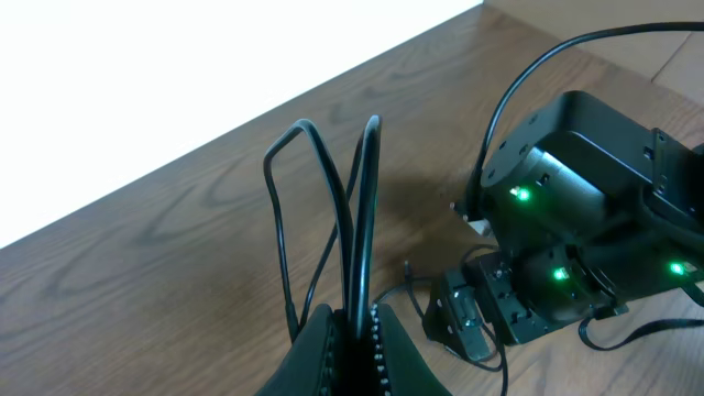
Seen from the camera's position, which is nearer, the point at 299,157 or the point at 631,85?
the point at 299,157

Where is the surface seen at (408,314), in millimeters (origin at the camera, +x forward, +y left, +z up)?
(415, -63, -135)

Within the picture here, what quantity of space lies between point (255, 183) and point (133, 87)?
0.195m

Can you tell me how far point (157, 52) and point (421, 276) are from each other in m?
0.437

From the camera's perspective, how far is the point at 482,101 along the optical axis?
649mm

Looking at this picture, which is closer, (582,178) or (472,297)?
(582,178)

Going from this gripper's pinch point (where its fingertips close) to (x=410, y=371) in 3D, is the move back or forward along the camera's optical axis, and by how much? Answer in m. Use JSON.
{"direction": "back", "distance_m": 0.034}

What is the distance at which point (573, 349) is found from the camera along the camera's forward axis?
0.398 meters

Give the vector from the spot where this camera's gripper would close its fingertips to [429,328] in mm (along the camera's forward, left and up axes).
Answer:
(220, -67, -81)

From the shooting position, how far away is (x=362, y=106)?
0.631 metres

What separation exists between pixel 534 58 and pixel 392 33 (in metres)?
0.302

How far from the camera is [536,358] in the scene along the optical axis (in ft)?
1.282

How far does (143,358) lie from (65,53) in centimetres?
34.2

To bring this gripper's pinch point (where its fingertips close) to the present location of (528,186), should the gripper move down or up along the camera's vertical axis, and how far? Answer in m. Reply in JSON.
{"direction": "up", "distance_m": 0.040}

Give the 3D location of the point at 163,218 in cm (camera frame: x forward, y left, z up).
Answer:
(48.0, 25.8, -2.7)

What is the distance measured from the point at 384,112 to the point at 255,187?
258 millimetres

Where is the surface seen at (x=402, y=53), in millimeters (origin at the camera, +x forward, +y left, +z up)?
(732, -97, 297)

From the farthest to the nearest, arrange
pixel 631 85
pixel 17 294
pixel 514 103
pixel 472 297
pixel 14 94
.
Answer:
pixel 631 85 → pixel 514 103 → pixel 17 294 → pixel 14 94 → pixel 472 297

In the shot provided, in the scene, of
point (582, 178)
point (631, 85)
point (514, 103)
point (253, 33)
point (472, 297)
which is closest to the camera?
point (582, 178)

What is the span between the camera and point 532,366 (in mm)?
385

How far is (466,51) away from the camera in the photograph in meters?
0.746

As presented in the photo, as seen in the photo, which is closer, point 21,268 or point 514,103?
point 21,268

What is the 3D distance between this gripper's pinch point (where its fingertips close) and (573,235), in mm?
153

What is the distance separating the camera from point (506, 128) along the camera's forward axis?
0.609 m

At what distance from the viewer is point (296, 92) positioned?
64.1 cm

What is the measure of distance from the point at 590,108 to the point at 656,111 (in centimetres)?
65.9

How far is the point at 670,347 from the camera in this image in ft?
1.322
